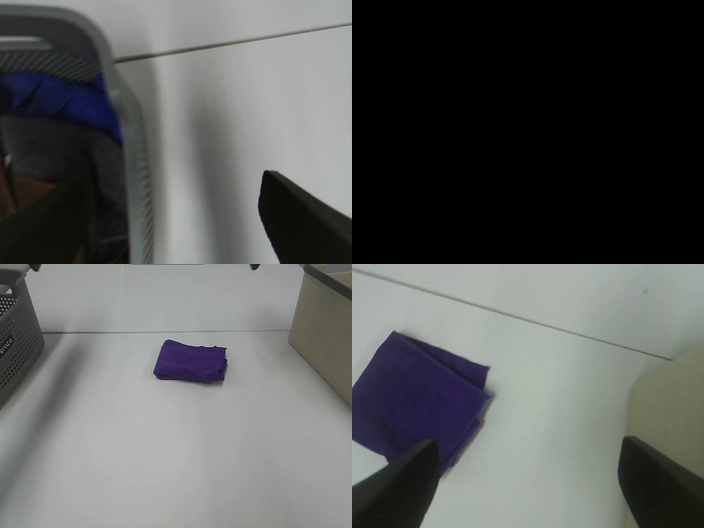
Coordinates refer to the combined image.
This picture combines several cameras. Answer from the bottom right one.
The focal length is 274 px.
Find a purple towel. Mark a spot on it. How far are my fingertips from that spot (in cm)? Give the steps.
Where the fingertips would meet: pixel (528, 458), depth ≈ 12.0 cm
Purple towel: pixel (413, 402), depth ≈ 36.1 cm
Forward = object depth − fingertip depth = 36.1 − 12.0 = 24.1 cm
Right of the fingertips ≈ -15.0 cm
Down from the fingertips ≈ -1.1 cm
Straight-line distance = √(forward² + right² + down²) = √(24.1² + (-15.0)² + (-1.1)²) = 28.4 cm
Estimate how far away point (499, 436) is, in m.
0.375
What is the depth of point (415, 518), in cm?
9.7
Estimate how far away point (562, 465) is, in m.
0.375
